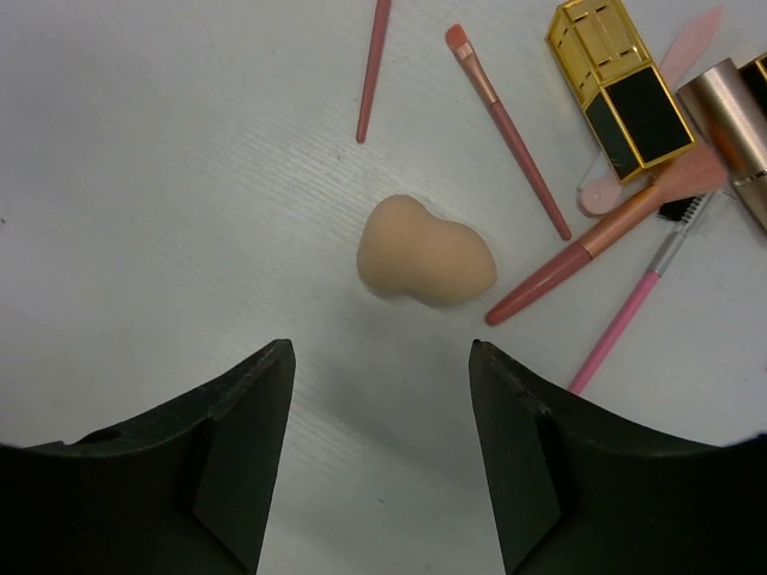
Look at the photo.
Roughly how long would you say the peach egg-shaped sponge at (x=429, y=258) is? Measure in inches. 2.0
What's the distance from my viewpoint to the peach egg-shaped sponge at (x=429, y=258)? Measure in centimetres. 17.1
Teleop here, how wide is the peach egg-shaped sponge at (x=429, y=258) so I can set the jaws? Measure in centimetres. 3.1
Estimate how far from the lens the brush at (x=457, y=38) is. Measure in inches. 7.9
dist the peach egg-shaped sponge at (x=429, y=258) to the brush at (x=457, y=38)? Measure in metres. 0.102
